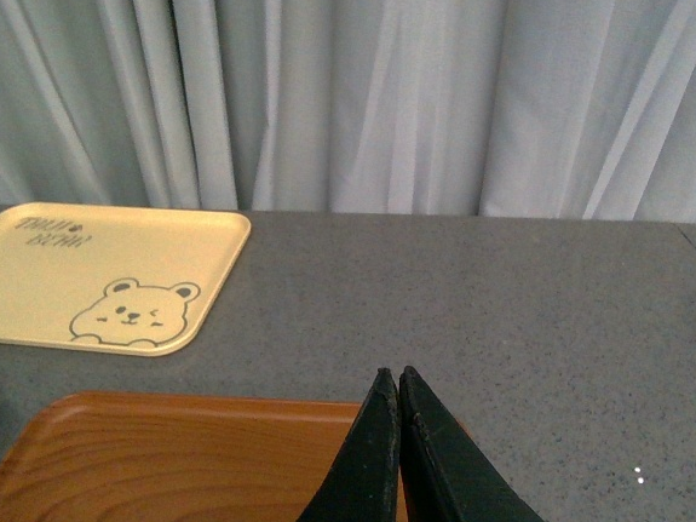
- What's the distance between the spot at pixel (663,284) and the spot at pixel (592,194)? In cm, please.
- 13.1 cm or so.
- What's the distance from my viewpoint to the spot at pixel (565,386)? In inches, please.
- Approximately 14.6 in.
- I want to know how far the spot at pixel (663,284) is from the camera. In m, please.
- Estimated at 0.478 m.
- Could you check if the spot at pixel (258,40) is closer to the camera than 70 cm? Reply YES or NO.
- YES
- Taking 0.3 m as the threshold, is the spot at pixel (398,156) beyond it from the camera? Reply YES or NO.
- YES
